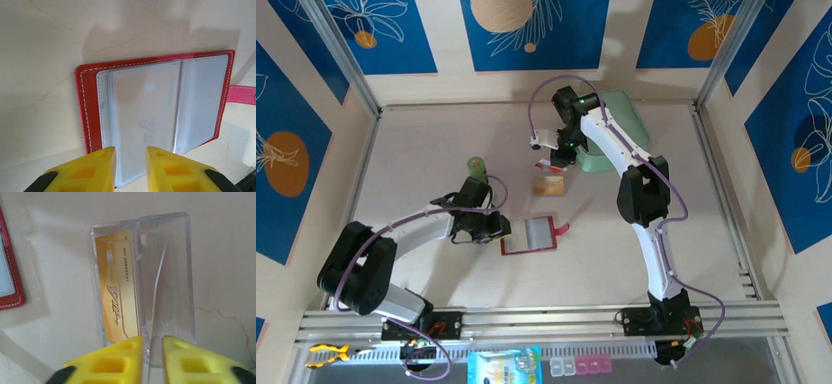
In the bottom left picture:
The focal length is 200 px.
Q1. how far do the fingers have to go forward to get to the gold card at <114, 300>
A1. 6.2 cm

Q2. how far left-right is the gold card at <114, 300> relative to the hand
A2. left by 3.1 cm

